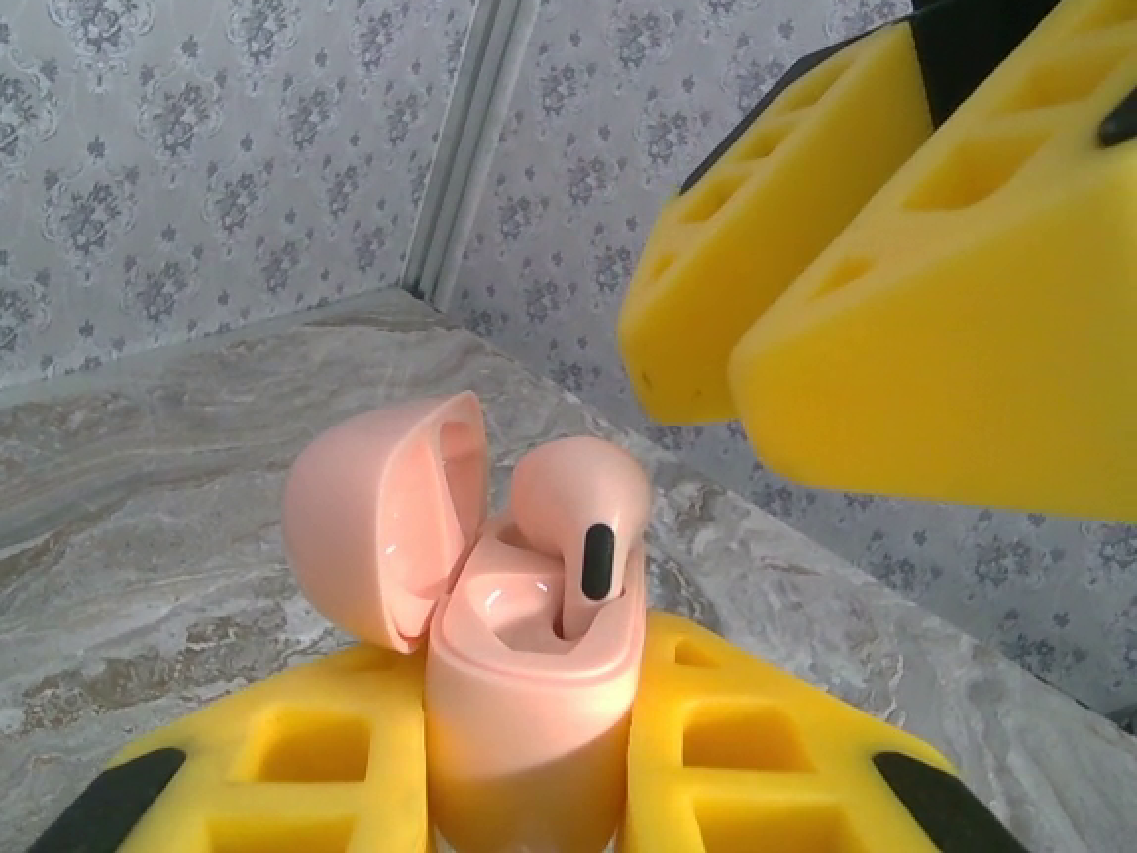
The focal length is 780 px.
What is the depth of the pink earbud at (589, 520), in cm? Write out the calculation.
Real size: about 1.8 cm
Edges: (556, 443), (620, 592)
Size in pixels = sqrt((620 - 556)^2 + (592 - 443)^2) = 162 px
Depth = focal length * real size / size in pixels = 780 * 1.8 / 162 = 8.7 cm
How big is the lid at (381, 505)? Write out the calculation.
Real size: about 2.6 cm
Edges: (324, 615), (438, 398)
Size in pixels = sqrt((438 - 324)^2 + (615 - 398)^2) = 245 px
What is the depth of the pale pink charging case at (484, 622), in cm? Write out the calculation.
Real size: about 3.0 cm
Edges: (330, 617), (643, 628)
Size in pixels = sqrt((643 - 330)^2 + (628 - 617)^2) = 313 px
Depth = focal length * real size / size in pixels = 780 * 3.0 / 313 = 7.5 cm
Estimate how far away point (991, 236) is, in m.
0.061
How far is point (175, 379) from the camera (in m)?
0.545
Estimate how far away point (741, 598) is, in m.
0.534
